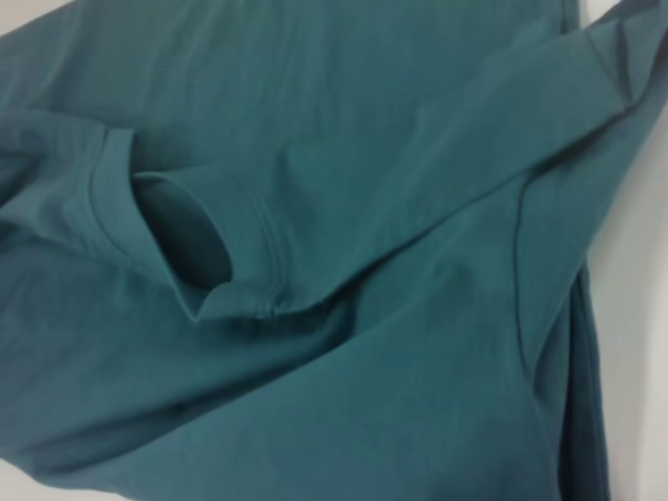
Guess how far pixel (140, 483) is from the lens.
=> 27.2 cm.
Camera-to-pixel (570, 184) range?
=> 23.4 cm.
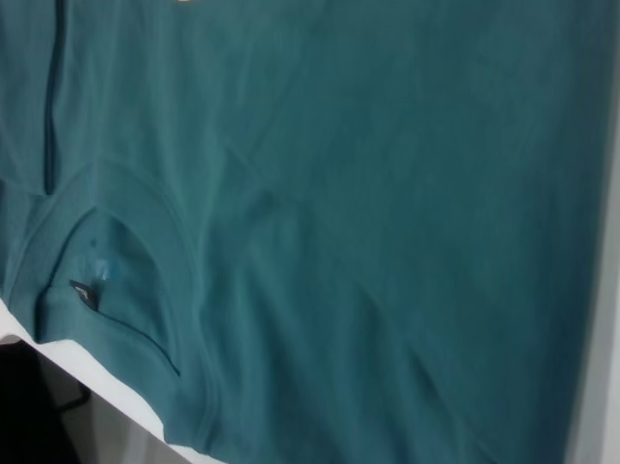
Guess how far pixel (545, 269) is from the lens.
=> 21.1 cm.
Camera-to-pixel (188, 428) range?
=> 33.6 cm.
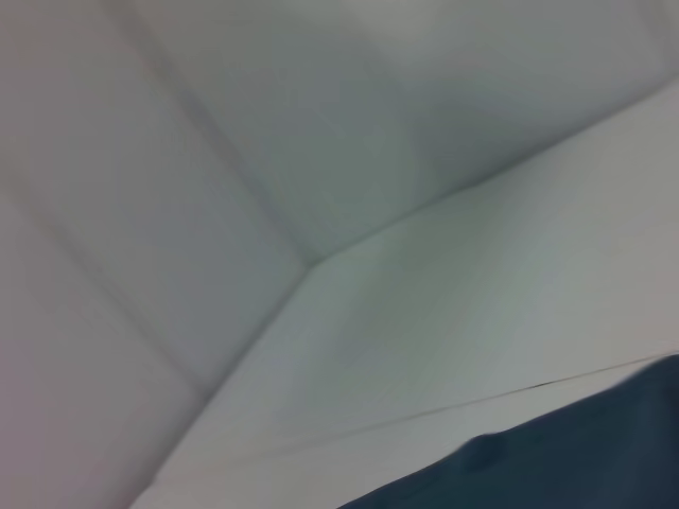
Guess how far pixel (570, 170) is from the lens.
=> 93.1 cm.
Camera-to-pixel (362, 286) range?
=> 112.1 cm.
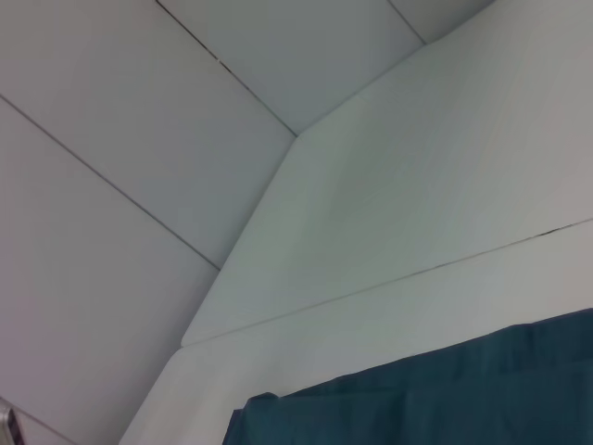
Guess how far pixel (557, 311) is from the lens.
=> 40.7 cm.
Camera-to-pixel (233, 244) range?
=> 118.8 cm.
